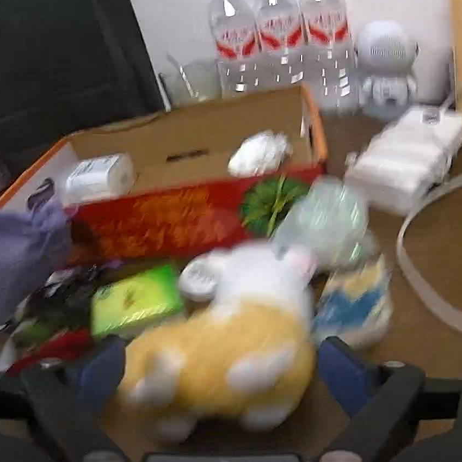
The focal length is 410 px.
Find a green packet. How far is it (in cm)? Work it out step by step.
Location: (130, 305)
Endpoints: (91, 320), (178, 289)
Apparent size = sqrt((178 - 91)**2 + (320 - 289)**2) = 92 px
Physical size ~ 6.6 cm
Distance from the camera = focal length * physical size / apparent size = 410 * 6.6 / 92 = 29.4 cm
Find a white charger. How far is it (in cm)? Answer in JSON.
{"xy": [412, 155], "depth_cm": 32.4}
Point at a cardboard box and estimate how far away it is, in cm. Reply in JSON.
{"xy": [185, 207], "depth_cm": 29.7}
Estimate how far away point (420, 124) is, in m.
0.36
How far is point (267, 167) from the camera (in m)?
0.40
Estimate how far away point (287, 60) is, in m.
0.49
